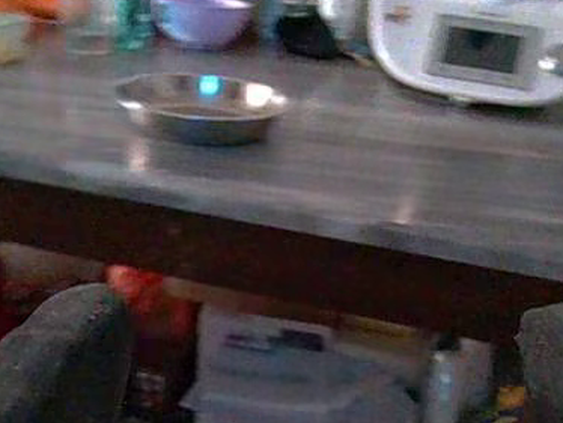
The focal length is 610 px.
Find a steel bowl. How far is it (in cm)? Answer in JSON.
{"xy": [173, 101], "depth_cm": 57.5}
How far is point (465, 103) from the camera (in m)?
0.731
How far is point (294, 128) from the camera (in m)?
0.578
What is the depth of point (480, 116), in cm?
69.9
